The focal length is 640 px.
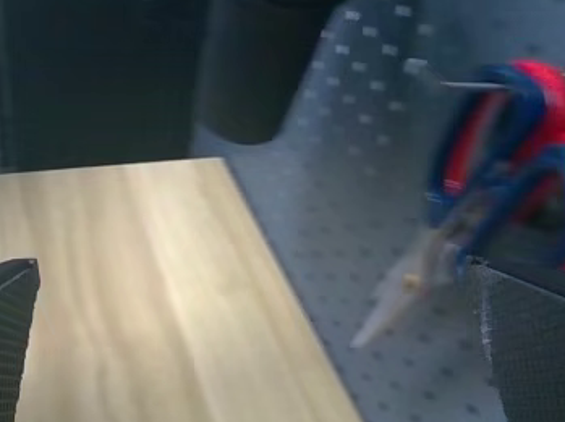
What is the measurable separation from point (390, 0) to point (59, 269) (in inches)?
12.26

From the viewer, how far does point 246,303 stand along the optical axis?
1.642 ft

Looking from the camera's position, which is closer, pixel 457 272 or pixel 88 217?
pixel 457 272

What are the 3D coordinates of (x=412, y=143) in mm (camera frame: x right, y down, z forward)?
(68, -36, 355)

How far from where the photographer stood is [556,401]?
87mm

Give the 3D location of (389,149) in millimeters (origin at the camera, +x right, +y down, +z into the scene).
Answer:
(59, -35, 375)

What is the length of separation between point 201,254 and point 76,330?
128mm

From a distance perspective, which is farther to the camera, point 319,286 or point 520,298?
point 319,286

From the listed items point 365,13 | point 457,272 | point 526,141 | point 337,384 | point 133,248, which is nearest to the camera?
point 526,141

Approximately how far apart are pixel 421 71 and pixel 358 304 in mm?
162

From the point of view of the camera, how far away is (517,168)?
0.263 meters

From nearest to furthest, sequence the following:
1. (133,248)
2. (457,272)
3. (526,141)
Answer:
(526,141)
(457,272)
(133,248)

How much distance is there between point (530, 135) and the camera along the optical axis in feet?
0.839

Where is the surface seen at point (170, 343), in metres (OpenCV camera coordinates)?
(-0.081, 0.097, 0.456)

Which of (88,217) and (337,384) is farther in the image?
(88,217)

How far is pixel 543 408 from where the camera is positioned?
89 mm

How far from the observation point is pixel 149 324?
465 mm

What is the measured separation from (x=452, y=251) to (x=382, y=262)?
0.240ft

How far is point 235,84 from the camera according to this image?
0.367 metres

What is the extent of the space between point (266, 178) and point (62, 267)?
0.186m

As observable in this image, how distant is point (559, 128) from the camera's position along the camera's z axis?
250 mm

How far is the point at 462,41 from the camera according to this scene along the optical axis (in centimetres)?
31.4

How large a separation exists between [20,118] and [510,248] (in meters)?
0.734
